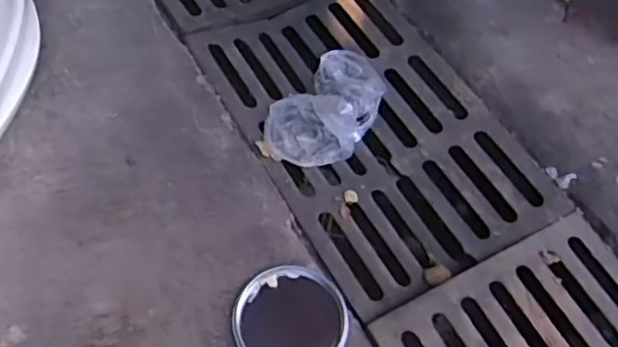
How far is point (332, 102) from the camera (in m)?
1.038
